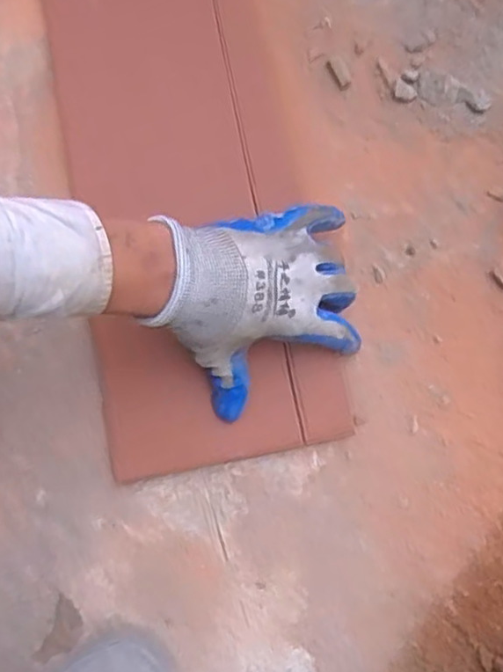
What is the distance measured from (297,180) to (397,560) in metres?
0.32

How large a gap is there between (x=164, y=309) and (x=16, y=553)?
0.24 m

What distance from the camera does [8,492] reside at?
52.9cm

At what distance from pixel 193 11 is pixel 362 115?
171 millimetres

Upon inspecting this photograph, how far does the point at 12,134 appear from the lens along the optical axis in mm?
586

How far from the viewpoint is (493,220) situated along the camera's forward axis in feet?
1.83

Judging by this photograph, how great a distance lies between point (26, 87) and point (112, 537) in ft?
1.26

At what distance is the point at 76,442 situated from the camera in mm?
535

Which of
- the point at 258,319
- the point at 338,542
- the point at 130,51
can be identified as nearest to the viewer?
the point at 258,319

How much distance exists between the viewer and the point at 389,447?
53.0cm

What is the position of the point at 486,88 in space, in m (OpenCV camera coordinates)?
(0.206, -0.217, 0.572)

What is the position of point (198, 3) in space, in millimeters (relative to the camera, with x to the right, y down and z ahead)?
(-46, -289, 574)

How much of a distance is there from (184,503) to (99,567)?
0.254ft

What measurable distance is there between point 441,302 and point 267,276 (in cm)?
17.3

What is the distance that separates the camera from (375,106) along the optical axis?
57.6 cm

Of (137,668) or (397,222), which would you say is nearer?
(137,668)

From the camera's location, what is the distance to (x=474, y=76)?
0.57 meters

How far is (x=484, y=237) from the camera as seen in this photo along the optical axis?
554mm

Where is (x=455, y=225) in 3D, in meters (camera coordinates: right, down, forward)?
(0.174, -0.094, 0.560)

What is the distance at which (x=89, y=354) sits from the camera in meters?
0.54

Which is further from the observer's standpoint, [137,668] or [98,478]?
[98,478]

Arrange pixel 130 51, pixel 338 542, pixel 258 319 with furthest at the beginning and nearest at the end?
pixel 130 51, pixel 338 542, pixel 258 319
